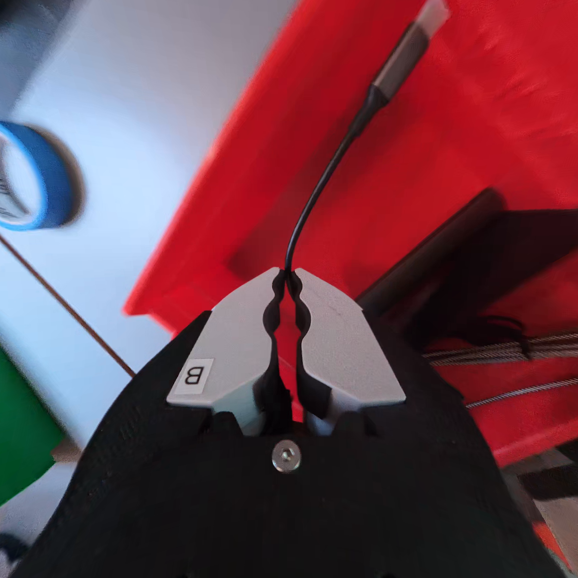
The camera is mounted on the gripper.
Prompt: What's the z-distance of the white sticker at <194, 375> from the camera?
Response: 7.4 cm

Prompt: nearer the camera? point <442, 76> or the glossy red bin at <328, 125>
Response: point <442, 76>

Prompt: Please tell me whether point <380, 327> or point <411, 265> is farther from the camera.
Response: point <411, 265>

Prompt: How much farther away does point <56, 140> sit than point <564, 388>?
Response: 3.3 cm

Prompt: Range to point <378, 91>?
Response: 8.9 cm

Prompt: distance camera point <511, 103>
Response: 10.8 cm

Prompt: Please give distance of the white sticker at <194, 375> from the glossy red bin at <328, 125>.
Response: 17.6 cm

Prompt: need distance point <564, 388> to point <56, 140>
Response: 47.3 cm

